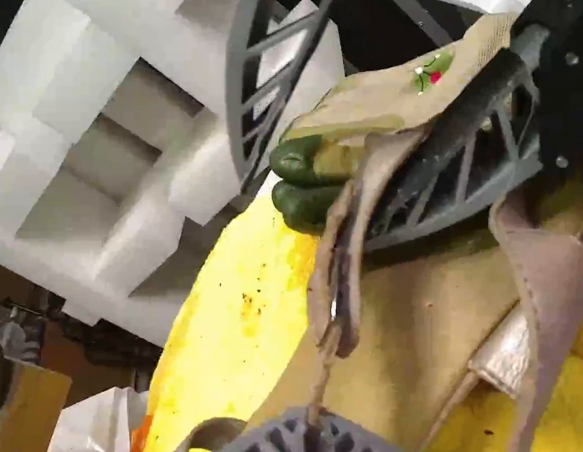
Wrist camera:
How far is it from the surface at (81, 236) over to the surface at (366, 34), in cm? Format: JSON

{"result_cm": 75.9}

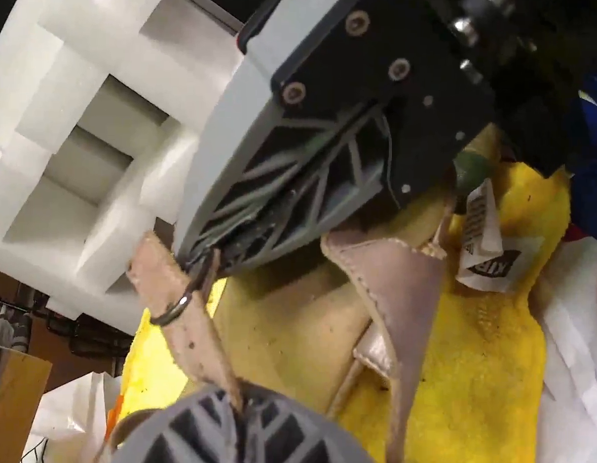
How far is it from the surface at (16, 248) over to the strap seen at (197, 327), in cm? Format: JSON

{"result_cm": 106.6}

